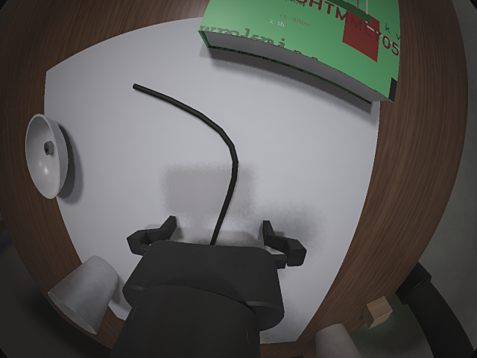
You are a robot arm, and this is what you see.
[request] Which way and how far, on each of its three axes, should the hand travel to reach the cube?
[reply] 264 mm right; 193 mm down; 26 mm back.
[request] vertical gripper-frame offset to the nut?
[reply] 84 mm up.
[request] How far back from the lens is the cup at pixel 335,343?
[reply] 196 mm.
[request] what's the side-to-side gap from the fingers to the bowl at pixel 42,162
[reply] 246 mm left.
